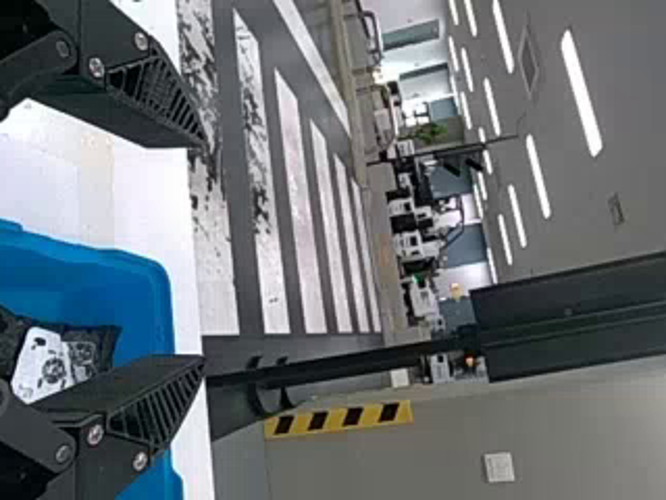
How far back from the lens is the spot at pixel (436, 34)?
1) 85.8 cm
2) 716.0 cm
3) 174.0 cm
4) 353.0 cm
2)
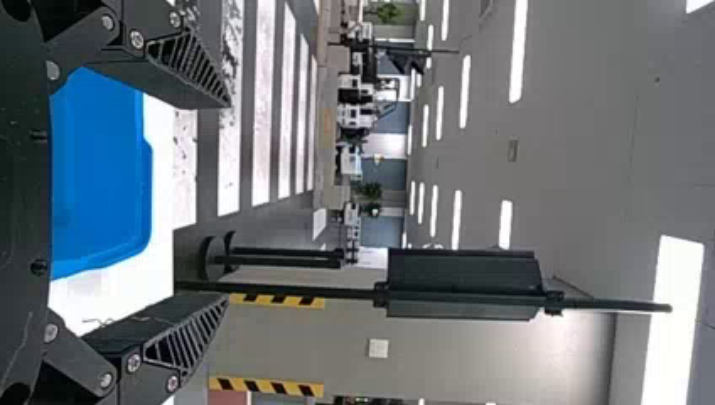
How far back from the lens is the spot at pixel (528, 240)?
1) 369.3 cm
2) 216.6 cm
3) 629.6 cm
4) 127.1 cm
1)
